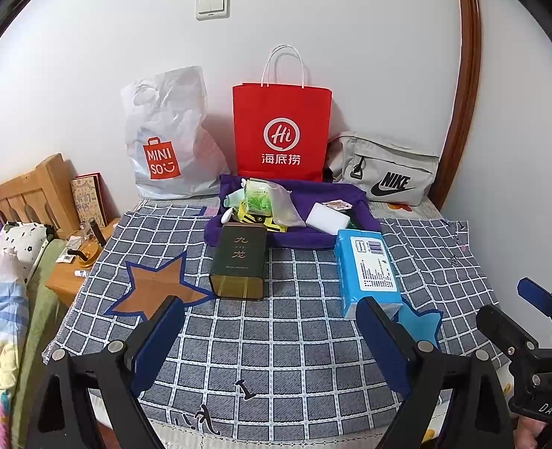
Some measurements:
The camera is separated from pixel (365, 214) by 49.8 centimetres.
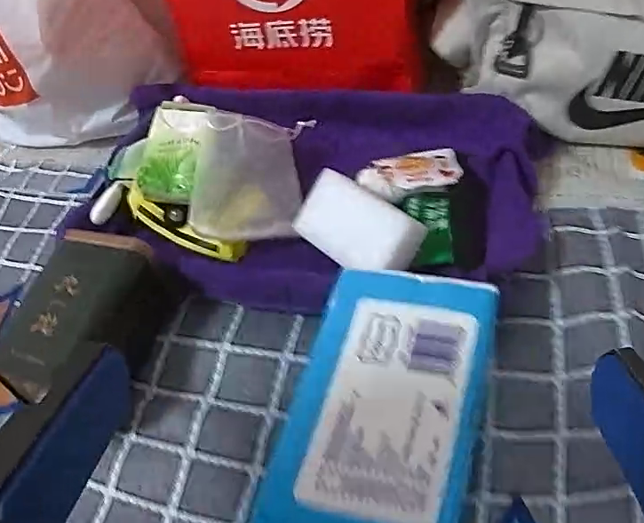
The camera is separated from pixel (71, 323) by 31.0 centimetres.
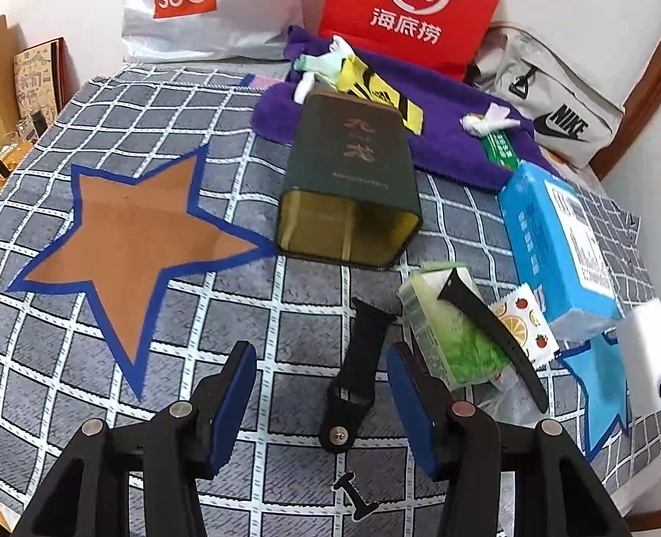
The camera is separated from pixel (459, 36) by 32.2 centimetres.
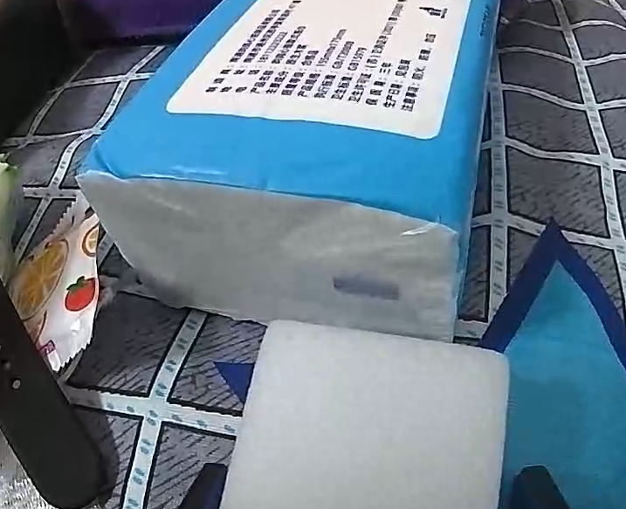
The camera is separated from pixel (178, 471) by 12.1 centimetres.
